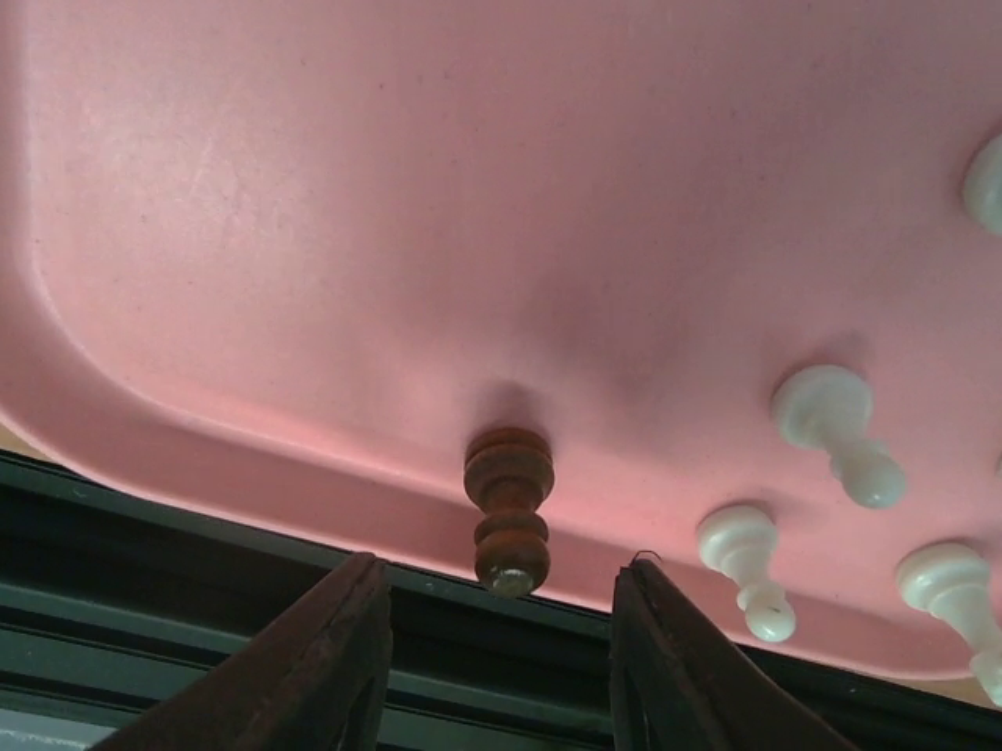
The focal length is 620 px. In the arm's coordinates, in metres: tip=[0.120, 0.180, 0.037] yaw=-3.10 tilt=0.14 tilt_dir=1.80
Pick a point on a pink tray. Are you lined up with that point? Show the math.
Pink tray: at (321, 241)
Spot straight below the gripper: (508, 591)
Gap right in the picture ≈ -0.027 m
Gap up in the picture ≈ 0.048 m
Picture right, in the arm's axes = (cos(yaw), sin(yaw)) = (cos(-3.10), sin(-3.10)) = (-0.999, -0.042)
Picture up, in the arm's axes = (-sin(yaw), cos(yaw)) = (0.042, -0.999)
Move = gap right × picture right + gap up × picture up = -0.027 × (-0.999, -0.042) + 0.048 × (0.042, -0.999) = (0.029, -0.047) m
Target = tip + move = (0.120, 0.180) + (0.029, -0.047) = (0.149, 0.133) m
Distance to move = √(0.029² + (-0.047)²) = 0.055 m
Lined up (within 0.02 m)? 0.055 ≥ 0.02, so no
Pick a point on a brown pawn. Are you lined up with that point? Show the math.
Brown pawn: at (509, 462)
Spot straight below the gripper: (508, 591)
Gap right in the picture ≈ 0.000 m
Gap up in the picture ≈ 0.010 m
Picture right, in the arm's axes = (cos(yaw), sin(yaw)) = (cos(-3.10), sin(-3.10)) = (-0.999, -0.042)
Picture up, in the arm's axes = (-sin(yaw), cos(yaw)) = (0.042, -0.999)
Move = gap right × picture right + gap up × picture up = 0.000 × (-0.999, -0.042) + 0.010 × (0.042, -0.999) = (0.000, -0.010) m
Target = tip + move = (0.120, 0.180) + (0.000, -0.010) = (0.120, 0.170) m
Distance to move = √(0.000² + (-0.010)²) = 0.010 m
Lined up (within 0.02 m)? 0.010 < 0.02, so yes
